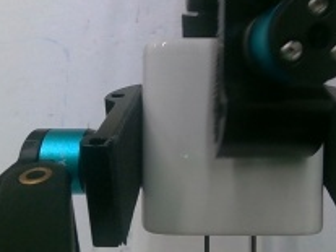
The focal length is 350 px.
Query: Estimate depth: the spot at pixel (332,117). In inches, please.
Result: 3.4 in.
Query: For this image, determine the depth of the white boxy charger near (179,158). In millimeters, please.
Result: 95 mm.
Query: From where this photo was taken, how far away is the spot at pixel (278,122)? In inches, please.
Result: 3.3 in.
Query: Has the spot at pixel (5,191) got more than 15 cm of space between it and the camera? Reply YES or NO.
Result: NO.
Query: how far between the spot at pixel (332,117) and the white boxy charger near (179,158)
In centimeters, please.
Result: 4.1 cm.
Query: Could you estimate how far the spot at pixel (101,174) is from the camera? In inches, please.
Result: 3.1 in.
